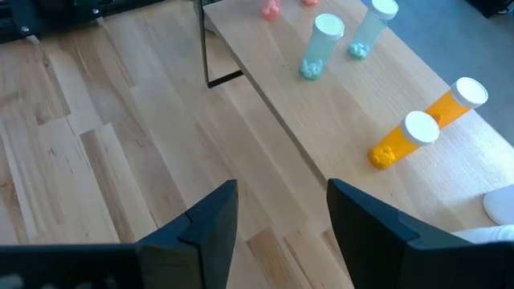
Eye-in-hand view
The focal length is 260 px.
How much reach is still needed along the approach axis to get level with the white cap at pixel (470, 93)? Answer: About 0.112 m.
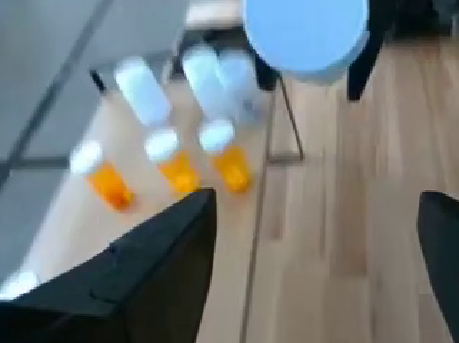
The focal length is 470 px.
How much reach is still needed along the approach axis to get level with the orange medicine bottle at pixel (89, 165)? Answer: About 0.225 m.
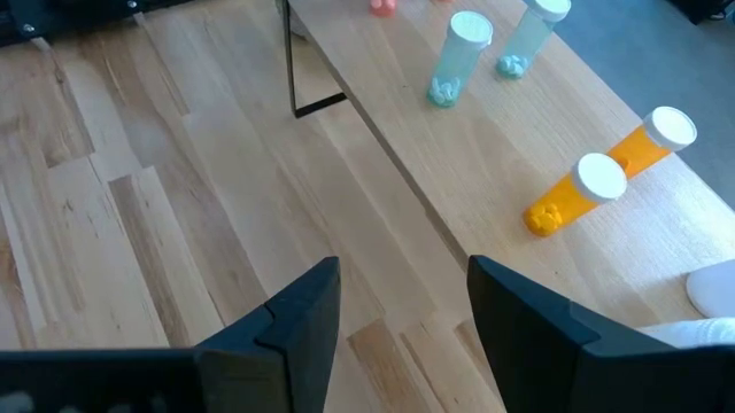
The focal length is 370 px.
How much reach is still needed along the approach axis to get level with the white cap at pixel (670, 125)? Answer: About 0.115 m.
